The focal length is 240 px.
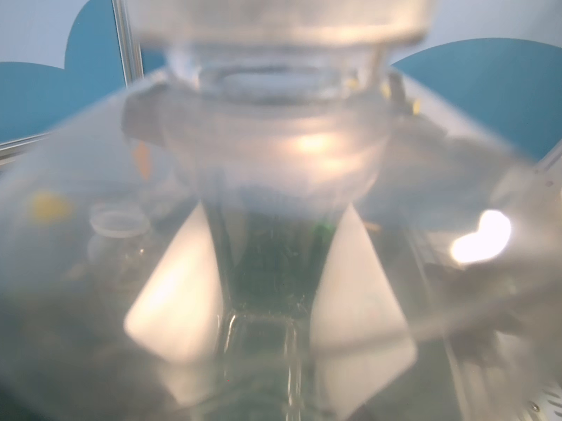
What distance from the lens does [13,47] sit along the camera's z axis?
1.142 feet

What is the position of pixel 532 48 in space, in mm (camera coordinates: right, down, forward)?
(373, -227, 404)

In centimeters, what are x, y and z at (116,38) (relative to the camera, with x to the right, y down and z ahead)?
(-36.2, -35.2, 50.1)

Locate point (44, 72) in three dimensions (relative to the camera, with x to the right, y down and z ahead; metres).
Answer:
(-0.422, -0.231, 0.392)

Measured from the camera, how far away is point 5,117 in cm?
35.3

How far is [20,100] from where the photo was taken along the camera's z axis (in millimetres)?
367

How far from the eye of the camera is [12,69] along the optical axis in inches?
13.80

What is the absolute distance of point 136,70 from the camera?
55.2 centimetres

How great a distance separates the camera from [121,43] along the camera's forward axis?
0.51m

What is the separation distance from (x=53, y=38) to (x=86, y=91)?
0.09m

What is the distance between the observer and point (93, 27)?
0.45 m

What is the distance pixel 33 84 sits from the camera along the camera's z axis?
38.0cm

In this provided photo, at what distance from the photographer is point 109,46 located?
49.3cm
